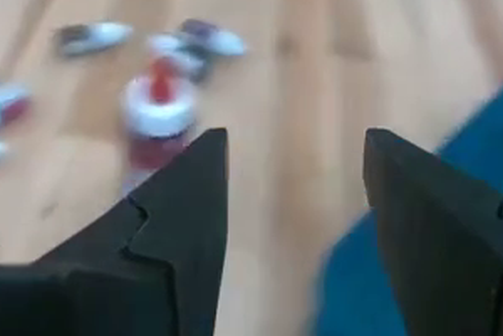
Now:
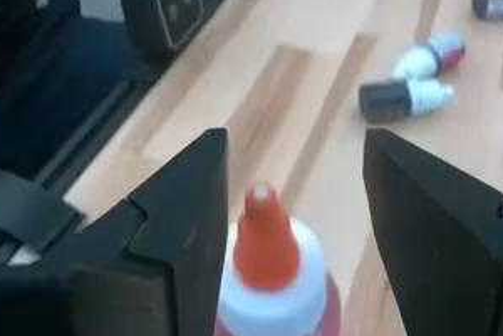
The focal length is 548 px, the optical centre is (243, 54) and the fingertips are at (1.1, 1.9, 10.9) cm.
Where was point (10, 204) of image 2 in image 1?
out of view
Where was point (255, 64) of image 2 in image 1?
out of view
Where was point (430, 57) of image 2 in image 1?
out of view
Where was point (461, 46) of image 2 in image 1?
[25, 96]
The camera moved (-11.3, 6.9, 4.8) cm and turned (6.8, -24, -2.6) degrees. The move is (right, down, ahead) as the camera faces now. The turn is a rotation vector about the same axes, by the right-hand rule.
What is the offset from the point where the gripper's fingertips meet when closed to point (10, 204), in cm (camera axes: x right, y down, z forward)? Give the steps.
Same point in image 1: out of view, so can't triangulate
Estimated depth ≈ 25.1 cm
Right of the camera = (x - centre x) · depth / focal length = (10 - 243) · 25.1 / 548 = -10.7 cm
Down from the camera = (y - centre y) · depth / focal length = (204 - 54) · 25.1 / 548 = 6.9 cm
From the fingertips = (right, down, depth) - fingertips = (-10.7, 6.9, 25.1) - (1.1, 1.9, 10.9) = (-11.8, 5.0, 14.2) cm
Between the fingers? no
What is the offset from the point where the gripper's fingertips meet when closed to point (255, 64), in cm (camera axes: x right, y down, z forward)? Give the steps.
Same point in image 1: out of view, so can't triangulate
Estimated depth ≈ 33.1 cm
Right of the camera = (x - centre x) · depth / focal length = (255 - 243) · 33.1 / 548 = 0.7 cm
Down from the camera = (y - centre y) · depth / focal length = (64 - 54) · 33.1 / 548 = 0.6 cm
From the fingertips = (right, down, depth) - fingertips = (0.7, 0.6, 33.1) - (1.1, 1.9, 10.9) = (-0.4, -1.3, 22.2) cm
Between the fingers? no
